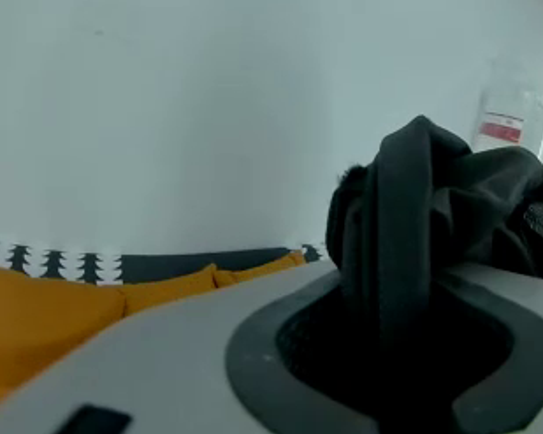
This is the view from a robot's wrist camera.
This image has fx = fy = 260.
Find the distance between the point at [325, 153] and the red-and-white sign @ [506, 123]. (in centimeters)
approximately 70.1cm
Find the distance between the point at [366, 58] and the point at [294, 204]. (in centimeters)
approximately 38.7cm
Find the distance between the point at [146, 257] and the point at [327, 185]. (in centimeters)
approximately 41.1cm
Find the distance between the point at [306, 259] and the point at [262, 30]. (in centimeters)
approximately 49.3cm
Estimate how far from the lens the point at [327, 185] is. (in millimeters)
approximately 641mm
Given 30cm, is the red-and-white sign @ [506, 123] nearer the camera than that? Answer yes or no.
no
